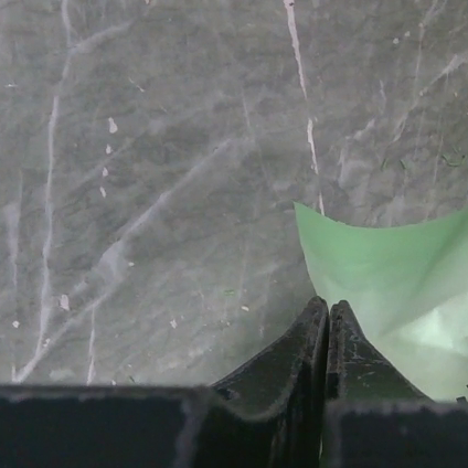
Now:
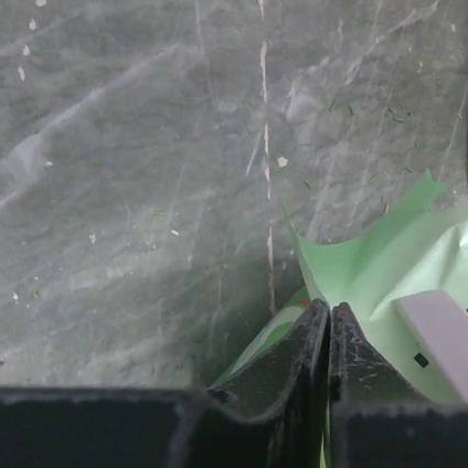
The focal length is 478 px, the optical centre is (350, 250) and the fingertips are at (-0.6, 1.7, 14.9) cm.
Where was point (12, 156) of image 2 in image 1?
[101, 262]
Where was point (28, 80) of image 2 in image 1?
[108, 196]
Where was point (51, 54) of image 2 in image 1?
[125, 171]
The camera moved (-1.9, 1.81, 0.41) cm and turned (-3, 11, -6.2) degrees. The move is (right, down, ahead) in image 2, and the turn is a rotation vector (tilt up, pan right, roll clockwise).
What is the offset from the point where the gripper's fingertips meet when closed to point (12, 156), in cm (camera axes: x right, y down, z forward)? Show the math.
In image 1: (101, 262)
Lens distortion: small
With the camera's turn undone = (101, 262) rotated by (3, -11, 6.2) degrees = (-29, 201)
Shift in y = 201 − 156 = 45 px
Pixels from centre = 201 − 250 = -49 px
Depth = (focal length × move down − pixels from centre × move ahead) ÷ shift = (478 × 1.81 − (-49) × 0.41) ÷ 45 = (865.18 − (-20.09)) ÷ 45 = 885.27 ÷ 45 = 19.7 cm
Right of the camera ≈ -14.1 cm
Down from the camera ≈ -3.9 cm
Offset = (right, down, depth) − fingertips = (-14.1, -3.9, 19.7) − (-0.6, 1.7, 14.9) = (-13.5, -5.6, 4.8) cm
Would the fingertips close on that exact spot? no
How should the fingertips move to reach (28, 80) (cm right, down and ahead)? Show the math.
In image 1: (108, 196)
Lens distortion: small
With the camera's turn undone = (108, 196) rotated by (3, -11, 6.2) degrees = (-14, 127)
Shift in y = 127 − 80 = 47 px
Pixels from centre = 127 − 250 = -123 px
Depth = (focal length × move down − pixels from centre × move ahead) ÷ shift = (478 × 1.81 − (-123) × 0.41) ÷ 47 = (865.18 − (-50.43)) ÷ 47 = 915.61 ÷ 47 = 19.5 cm
Right of the camera ≈ -13.4 cm
Down from the camera ≈ -7.0 cm
Offset = (right, down, depth) − fingertips = (-13.4, -7.0, 19.5) − (-0.6, 1.7, 14.9) = (-12.8, -8.7, 4.6) cm
Would the fingertips close on that exact spot? no
